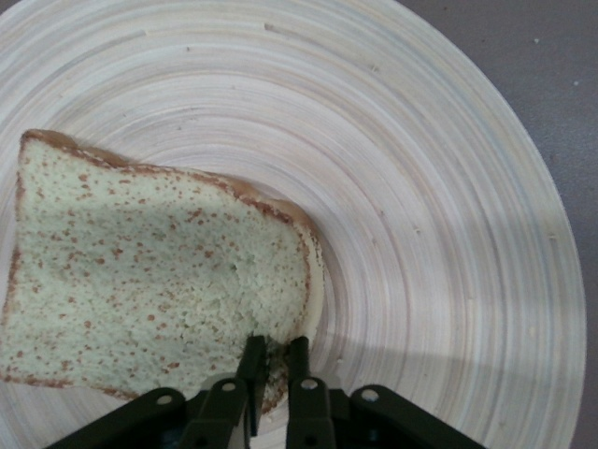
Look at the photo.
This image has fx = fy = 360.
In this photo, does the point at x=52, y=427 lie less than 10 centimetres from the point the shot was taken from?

No

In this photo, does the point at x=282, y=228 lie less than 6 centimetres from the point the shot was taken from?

No

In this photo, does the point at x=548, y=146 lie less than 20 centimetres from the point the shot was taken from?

Yes

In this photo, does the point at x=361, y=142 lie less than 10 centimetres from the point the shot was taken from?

No

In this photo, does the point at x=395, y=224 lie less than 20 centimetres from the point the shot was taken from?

Yes

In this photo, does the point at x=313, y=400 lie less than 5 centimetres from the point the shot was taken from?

No

